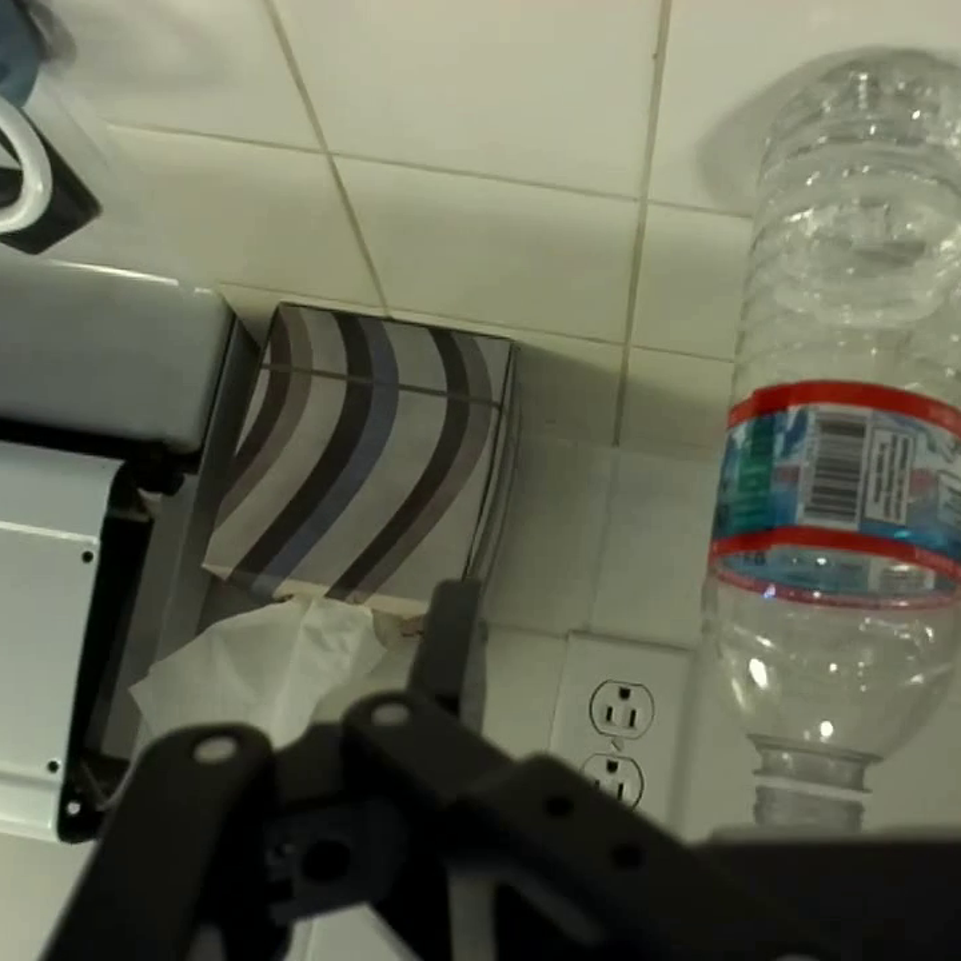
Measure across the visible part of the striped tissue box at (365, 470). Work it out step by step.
Actual size ≈ 13.1 cm
Edges: (343, 598), (391, 321)
Size in the image = √((391 − 343)² + (598 − 321)²) = 281 px
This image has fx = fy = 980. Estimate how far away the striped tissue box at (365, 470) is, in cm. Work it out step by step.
Distance = focal length × actual size / size in the image = 980 × 13.1 / 281 = 45.7 cm
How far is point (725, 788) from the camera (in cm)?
51.1
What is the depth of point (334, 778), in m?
0.11
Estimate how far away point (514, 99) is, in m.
0.29
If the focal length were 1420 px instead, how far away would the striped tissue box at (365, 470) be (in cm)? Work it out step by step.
Distance = focal length × actual size / size in the image = 1420 × 13.1 / 281 = 66.2 cm
